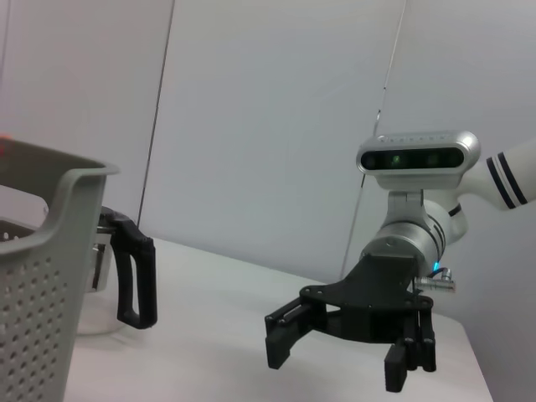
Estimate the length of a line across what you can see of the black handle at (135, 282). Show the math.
Physical span ≈ 11.1 cm
Edges: (128, 218), (141, 328)
Apparent span = √((141 - 128)² + (328 - 218)²) = 111 px
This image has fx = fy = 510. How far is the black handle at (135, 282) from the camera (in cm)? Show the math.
Depth = focal length × physical span / apparent span = 510 × 11.1 / 111 = 51.0 cm
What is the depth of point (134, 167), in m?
0.913
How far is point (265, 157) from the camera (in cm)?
89.8
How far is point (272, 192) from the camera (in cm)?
90.5
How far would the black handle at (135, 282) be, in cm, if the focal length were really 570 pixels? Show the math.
Depth = focal length × physical span / apparent span = 570 × 11.1 / 111 = 57.0 cm
